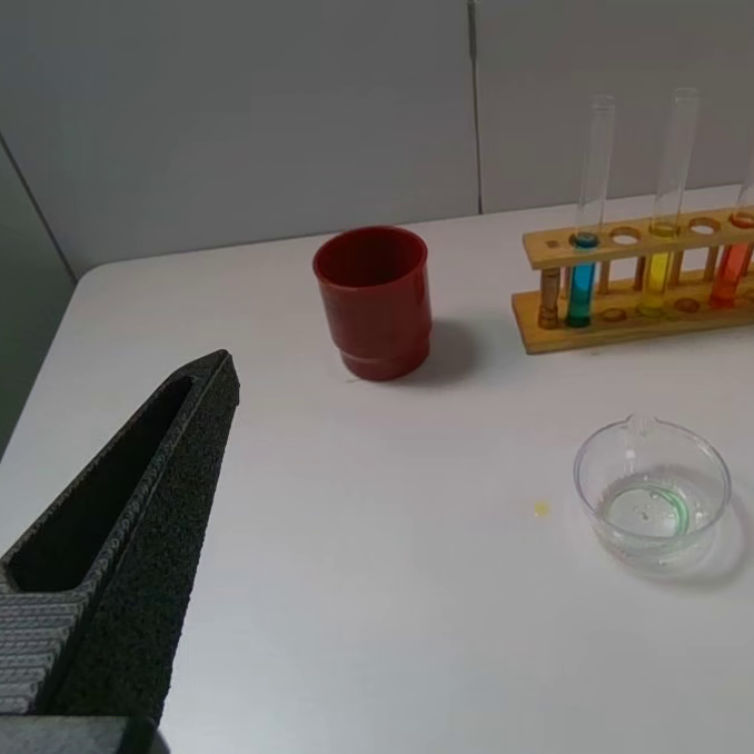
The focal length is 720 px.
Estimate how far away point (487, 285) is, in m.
0.622
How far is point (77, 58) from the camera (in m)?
0.563
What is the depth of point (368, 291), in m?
0.481
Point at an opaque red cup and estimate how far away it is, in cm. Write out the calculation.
Pixel: (371, 259)
Edge pixels: (368, 227), (378, 380)
Span in the image = √((378 − 368)² + (380 − 227)²) = 153 px
Actual span ≈ 11.4 cm
Depth = focal length × actual span / span in the image = 720 × 11.4 / 153 = 53.6 cm
